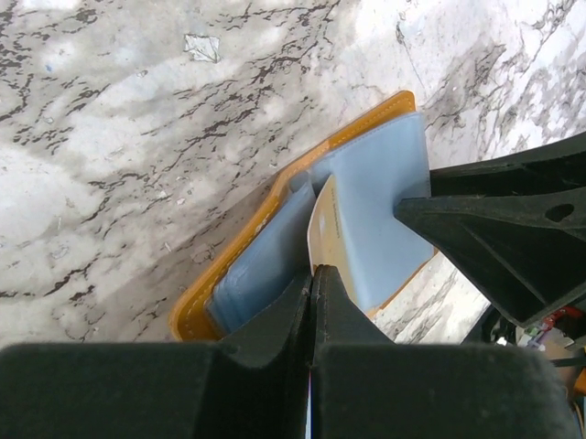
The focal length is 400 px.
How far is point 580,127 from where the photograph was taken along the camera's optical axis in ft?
1.236

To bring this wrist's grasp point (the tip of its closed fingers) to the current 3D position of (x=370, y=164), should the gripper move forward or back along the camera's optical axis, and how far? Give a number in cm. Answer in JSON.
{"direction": "forward", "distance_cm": 2.9}

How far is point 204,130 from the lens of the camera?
0.443 ft

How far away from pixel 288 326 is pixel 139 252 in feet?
0.219

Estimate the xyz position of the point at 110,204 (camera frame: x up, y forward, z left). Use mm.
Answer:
(4, 123, 53)

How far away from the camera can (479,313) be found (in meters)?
0.324

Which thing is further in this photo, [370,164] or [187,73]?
[370,164]

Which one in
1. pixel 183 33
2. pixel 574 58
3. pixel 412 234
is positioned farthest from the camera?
pixel 574 58

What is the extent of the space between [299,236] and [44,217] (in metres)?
0.077

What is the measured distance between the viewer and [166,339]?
0.145 meters

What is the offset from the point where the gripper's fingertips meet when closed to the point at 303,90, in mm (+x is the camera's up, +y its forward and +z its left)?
(71, 6, 4)

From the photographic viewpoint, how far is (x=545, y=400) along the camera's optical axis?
0.095ft

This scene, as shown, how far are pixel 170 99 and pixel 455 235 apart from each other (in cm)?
13.1

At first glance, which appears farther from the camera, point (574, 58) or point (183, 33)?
point (574, 58)

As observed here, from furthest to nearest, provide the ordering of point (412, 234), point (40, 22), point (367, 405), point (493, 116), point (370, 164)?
point (493, 116) > point (412, 234) > point (370, 164) > point (40, 22) > point (367, 405)

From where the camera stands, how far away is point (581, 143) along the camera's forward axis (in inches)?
5.79

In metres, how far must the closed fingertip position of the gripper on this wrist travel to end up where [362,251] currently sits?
0.050

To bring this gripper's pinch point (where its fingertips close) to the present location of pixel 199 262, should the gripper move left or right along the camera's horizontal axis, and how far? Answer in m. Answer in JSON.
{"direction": "left", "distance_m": 0.042}

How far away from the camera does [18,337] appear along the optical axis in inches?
4.61

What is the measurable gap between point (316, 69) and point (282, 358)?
4.87 inches

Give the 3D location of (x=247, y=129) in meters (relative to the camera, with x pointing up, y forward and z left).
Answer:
(0.032, 0.145, 0.016)

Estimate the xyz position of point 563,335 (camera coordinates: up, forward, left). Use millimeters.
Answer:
(-50, 159, -117)

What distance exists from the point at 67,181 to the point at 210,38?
0.197 feet

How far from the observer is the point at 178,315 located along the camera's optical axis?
12.0 cm

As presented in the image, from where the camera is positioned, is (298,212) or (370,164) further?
(370,164)

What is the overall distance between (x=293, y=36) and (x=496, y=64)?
0.535 feet

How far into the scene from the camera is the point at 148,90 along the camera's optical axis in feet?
0.399
